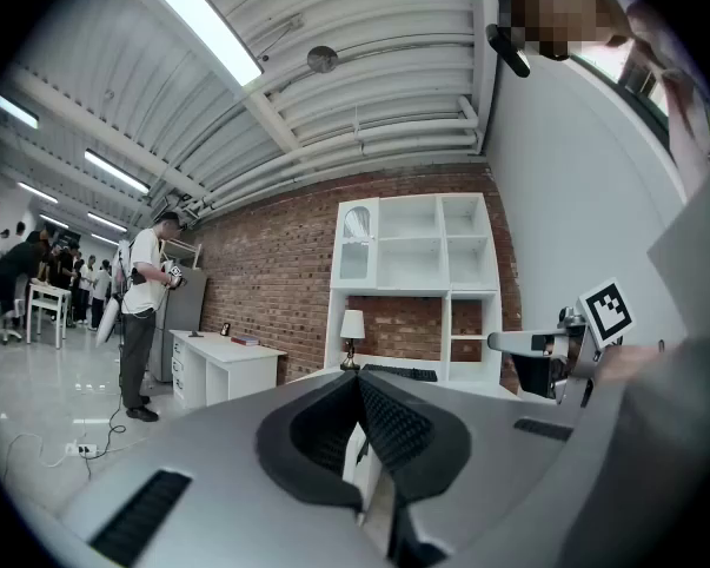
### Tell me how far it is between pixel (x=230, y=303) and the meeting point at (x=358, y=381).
Approximately 7.5 ft.

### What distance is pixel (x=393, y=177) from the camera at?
Approximately 5.1 ft.

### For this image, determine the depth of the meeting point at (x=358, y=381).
Approximately 0.3 ft.

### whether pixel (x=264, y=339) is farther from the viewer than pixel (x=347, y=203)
Yes.

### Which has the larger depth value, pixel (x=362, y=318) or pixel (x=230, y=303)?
Pixel (x=230, y=303).

